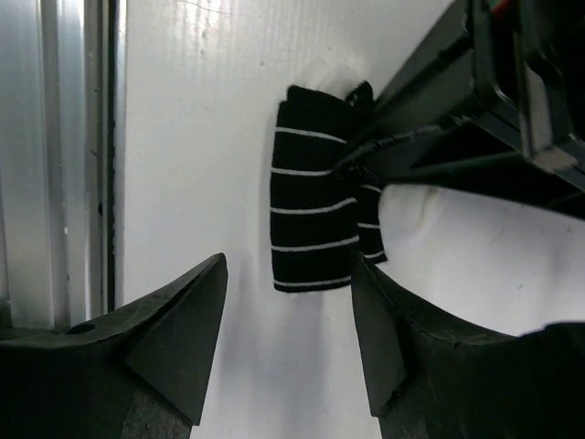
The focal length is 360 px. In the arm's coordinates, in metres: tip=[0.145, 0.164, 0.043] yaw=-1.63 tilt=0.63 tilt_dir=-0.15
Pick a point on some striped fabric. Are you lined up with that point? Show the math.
Striped fabric: pixel (324, 215)
Spot straight below the gripper: (286, 249)
Offset right in the picture ≈ 0.017 m
Offset up in the picture ≈ 0.016 m
Picture right, in the arm's axes = (cos(yaw), sin(yaw)) = (cos(-1.63), sin(-1.63)) = (-0.059, -0.998)
Picture up, in the arm's axes = (-sin(yaw), cos(yaw)) = (0.998, -0.059)
Move = offset right × picture right + offset up × picture up = 0.017 × (-0.059, -0.998) + 0.016 × (0.998, -0.059) = (0.015, -0.018) m
New position = tip + move = (0.145, 0.164) + (0.015, -0.018) = (0.160, 0.146) m
Length of the move = √(0.015² + (-0.018)²) = 0.023 m
Lined up (within 0.02 m)? 0.023 ≥ 0.02, so no
